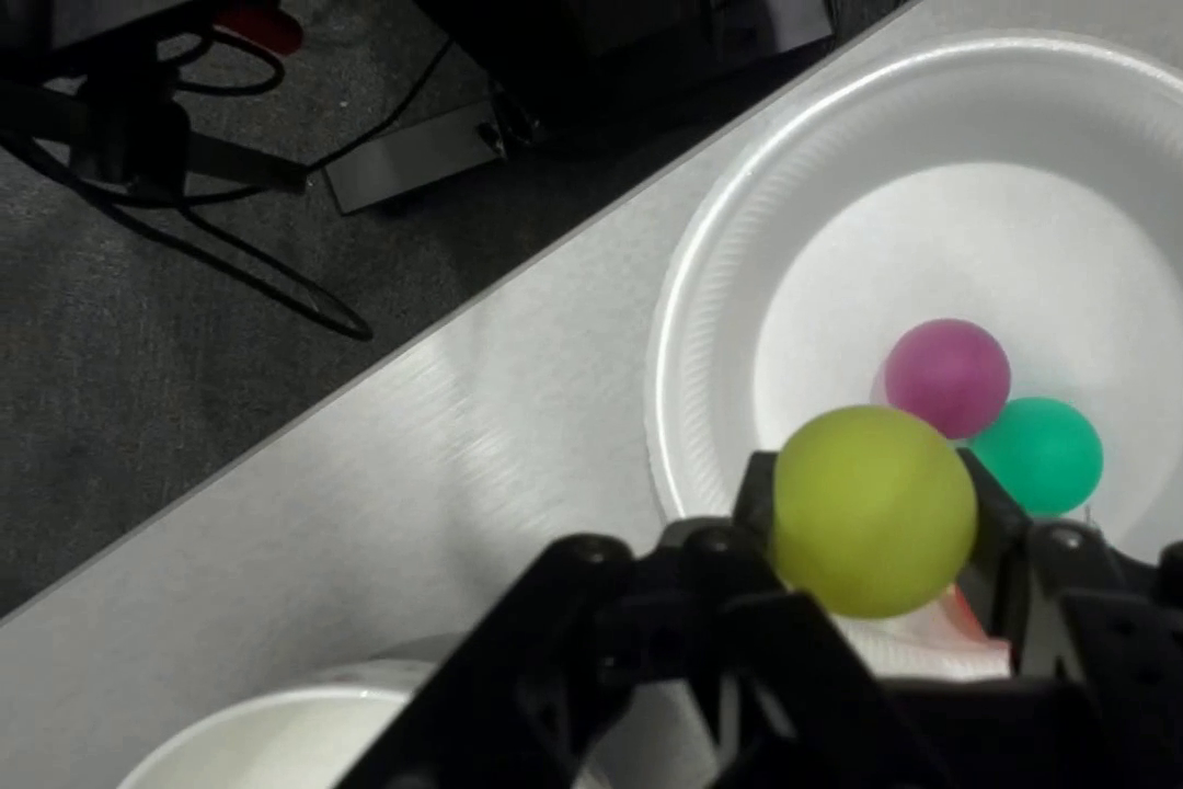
Q: The yellow-green ball near column 874, row 509 less wide than 6.7 cm?
A) No
B) Yes
A: B
Q: The purple ball near column 949, row 377 — depth?
A) 11.8 cm
B) 24.9 cm
C) 5.6 cm
D) 2.6 cm
A: B
Q: Between the yellow-green ball near column 874, row 509 and the white plate near column 985, row 231, how far is it?
A) 63.4 cm
B) 8.6 cm
C) 16.8 cm
D) 32.6 cm
A: C
